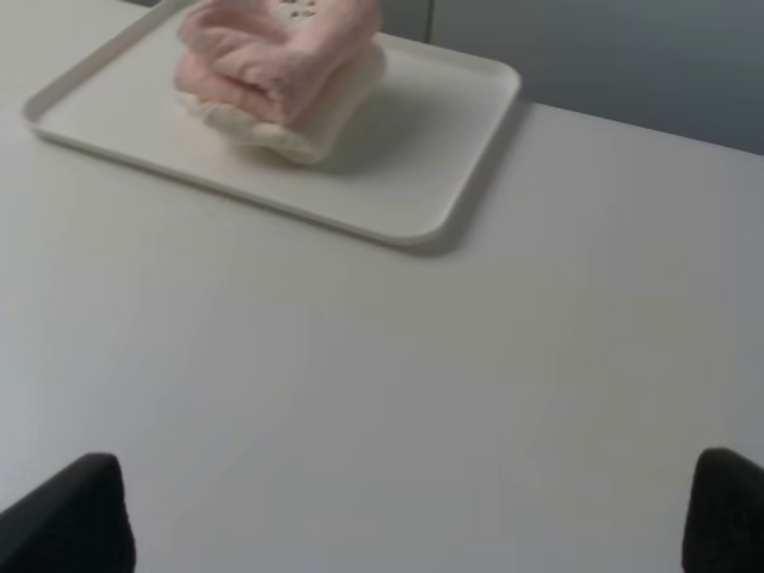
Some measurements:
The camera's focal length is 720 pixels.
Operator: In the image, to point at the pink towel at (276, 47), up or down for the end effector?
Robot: Up.
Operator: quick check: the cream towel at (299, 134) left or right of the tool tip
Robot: Left.
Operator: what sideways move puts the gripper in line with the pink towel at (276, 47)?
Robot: Left 3.0in.
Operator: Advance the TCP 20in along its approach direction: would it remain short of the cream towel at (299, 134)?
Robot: Nope.
